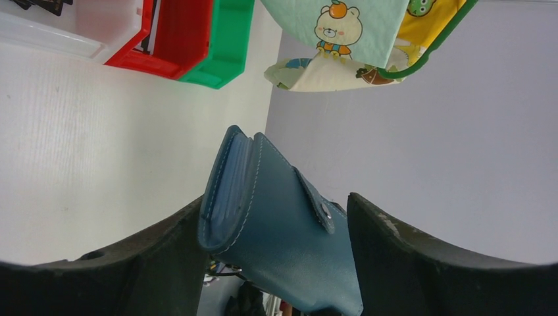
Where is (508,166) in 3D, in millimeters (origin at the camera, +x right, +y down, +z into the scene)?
(620, 20, 774)

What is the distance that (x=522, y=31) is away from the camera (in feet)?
2.429

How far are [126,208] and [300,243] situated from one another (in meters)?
0.373

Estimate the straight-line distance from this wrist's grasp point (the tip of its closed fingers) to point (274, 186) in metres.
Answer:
0.011

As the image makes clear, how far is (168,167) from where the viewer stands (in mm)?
494

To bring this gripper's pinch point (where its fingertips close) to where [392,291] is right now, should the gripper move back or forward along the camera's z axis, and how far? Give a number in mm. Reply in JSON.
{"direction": "back", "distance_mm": 71}

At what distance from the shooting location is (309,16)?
433 mm

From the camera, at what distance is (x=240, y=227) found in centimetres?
11.6

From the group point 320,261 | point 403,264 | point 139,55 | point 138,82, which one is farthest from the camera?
point 138,82

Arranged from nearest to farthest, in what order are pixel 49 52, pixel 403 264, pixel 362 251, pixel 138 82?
pixel 403 264
pixel 362 251
pixel 49 52
pixel 138 82

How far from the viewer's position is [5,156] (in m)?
0.266

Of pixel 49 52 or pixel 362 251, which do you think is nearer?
pixel 362 251

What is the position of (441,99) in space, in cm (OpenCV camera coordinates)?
(45.3, -17.2, 81.2)

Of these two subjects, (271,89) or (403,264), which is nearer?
(403,264)

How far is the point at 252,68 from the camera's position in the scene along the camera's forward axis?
2.367 feet

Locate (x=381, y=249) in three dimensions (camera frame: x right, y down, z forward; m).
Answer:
(0.030, 0.028, 0.086)

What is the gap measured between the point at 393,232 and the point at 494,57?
91.3 cm

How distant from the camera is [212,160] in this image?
62.6cm

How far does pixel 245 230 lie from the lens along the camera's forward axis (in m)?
0.118

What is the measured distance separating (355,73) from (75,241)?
479 millimetres

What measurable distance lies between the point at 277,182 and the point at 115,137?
324mm

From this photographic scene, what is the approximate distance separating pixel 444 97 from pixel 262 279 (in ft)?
2.825

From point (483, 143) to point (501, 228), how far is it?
245mm

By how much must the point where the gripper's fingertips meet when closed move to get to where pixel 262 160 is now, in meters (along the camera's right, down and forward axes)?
(-0.009, -0.018, -0.006)

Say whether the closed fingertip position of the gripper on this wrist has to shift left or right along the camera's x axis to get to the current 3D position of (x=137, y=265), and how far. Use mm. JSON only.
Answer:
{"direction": "left", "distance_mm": 31}

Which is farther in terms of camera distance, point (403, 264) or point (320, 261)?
point (320, 261)

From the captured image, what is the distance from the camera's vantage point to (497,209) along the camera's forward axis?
0.791 meters
